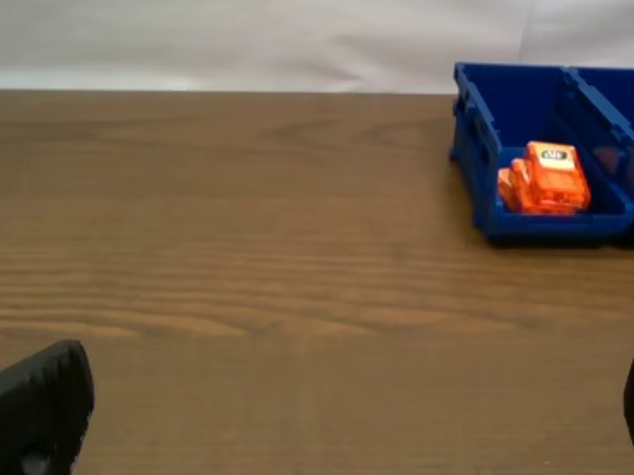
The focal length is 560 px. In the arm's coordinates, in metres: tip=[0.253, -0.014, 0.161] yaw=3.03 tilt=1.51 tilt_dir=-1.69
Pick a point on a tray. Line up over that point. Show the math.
Tray: at (616, 222)
Where the gripper would land: below the image
Gap right in the image: about 0.171 m
Gap up in the image: about 0.250 m
Image right, in the arm's axes = (cos(yaw), sin(yaw)) = (cos(3.03), sin(3.03)) = (-0.994, 0.111)
Image up, in the arm's axes = (-sin(yaw), cos(yaw)) = (-0.111, -0.994)
Move = gap right * image right + gap up * image up = 0.171 * (-0.994, 0.111) + 0.250 * (-0.111, -0.994) = (-0.198, -0.230) m
Goal = tip + move = (0.253, -0.014) + (-0.198, -0.230) = (0.055, -0.244) m
Distance to move = sqrt((-0.198)^2 + (-0.230)^2) = 0.303 m
Lined up to begin with (within 0.02 m)? 0.303 >= 0.02, so no
